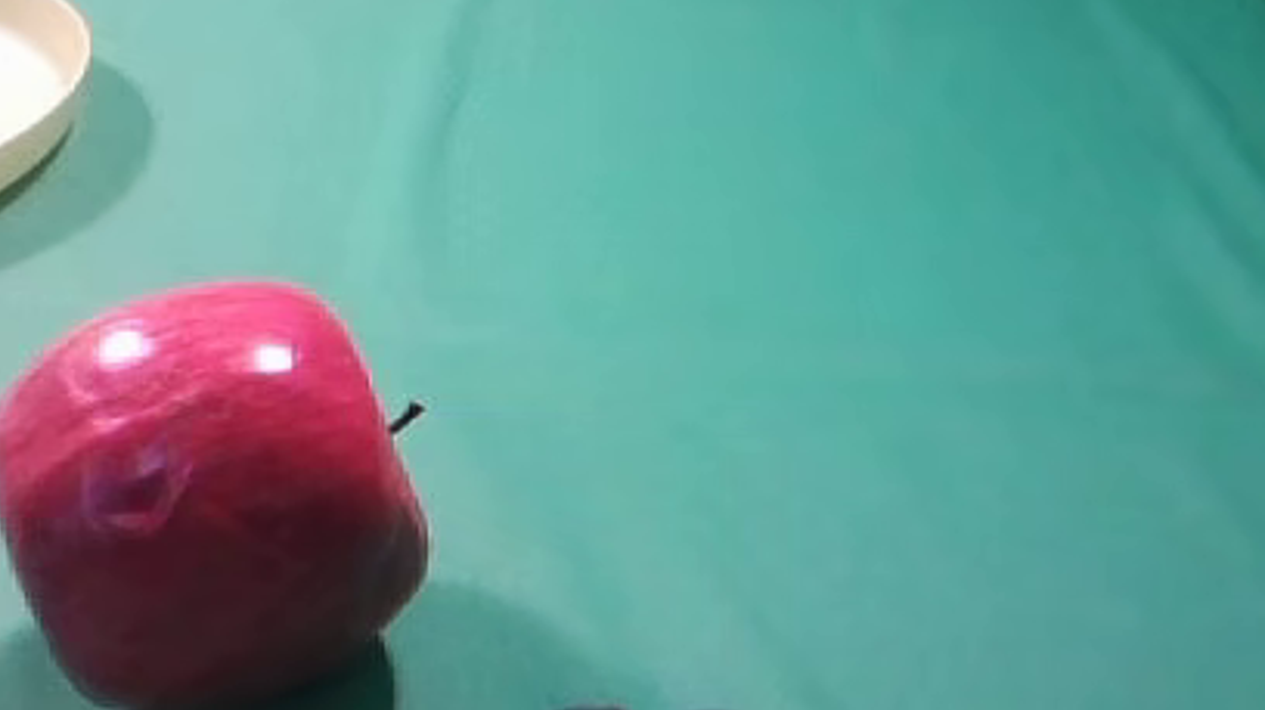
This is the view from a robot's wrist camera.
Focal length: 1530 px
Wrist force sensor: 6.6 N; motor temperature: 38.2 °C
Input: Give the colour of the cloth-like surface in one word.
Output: Green
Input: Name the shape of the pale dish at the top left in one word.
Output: Round
Input: How far should the jaws open to grab the apple at 209,488?
Output: Around 66 mm, I'd say.
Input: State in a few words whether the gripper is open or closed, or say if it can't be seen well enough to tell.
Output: Can't tell from this view
Input: What's the camera's distance to the apple at 209,488?
Output: Roughly 251 mm.
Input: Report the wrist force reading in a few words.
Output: 6.6 N
